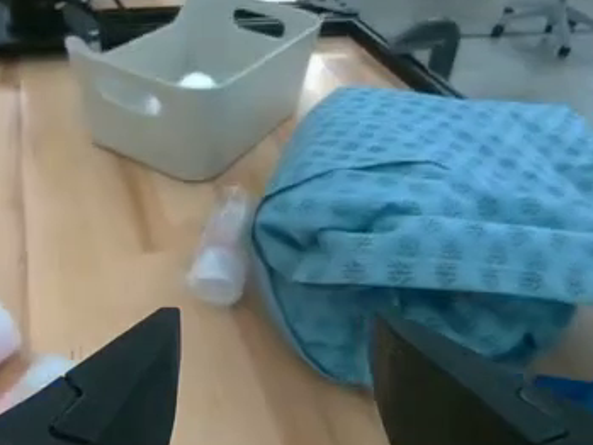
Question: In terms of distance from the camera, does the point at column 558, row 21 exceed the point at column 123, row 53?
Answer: yes

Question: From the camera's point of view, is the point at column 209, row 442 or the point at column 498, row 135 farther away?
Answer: the point at column 498, row 135

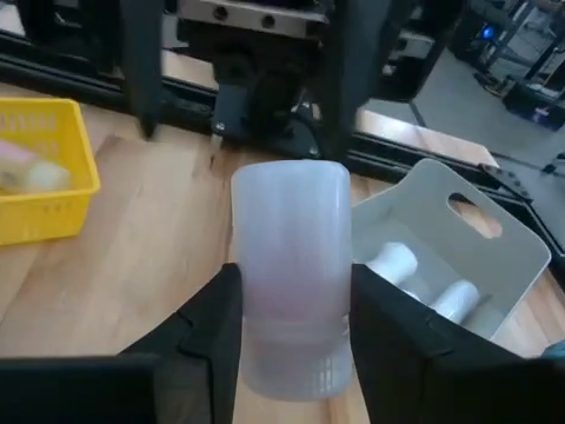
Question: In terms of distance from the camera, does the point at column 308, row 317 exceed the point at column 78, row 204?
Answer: no

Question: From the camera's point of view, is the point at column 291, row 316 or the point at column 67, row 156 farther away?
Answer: the point at column 67, row 156

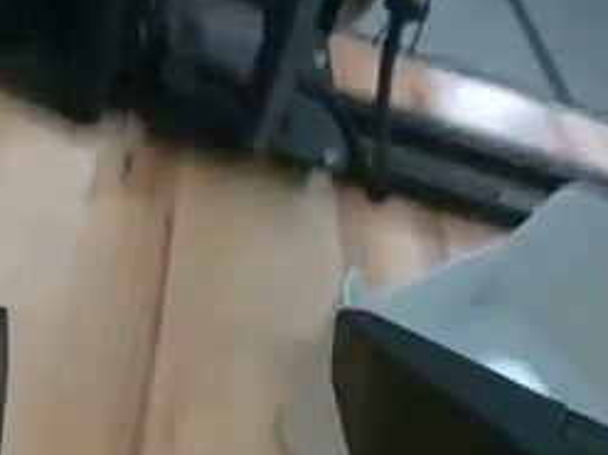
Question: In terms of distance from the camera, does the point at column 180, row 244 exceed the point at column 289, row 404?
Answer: yes

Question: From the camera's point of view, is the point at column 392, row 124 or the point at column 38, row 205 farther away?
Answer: the point at column 392, row 124

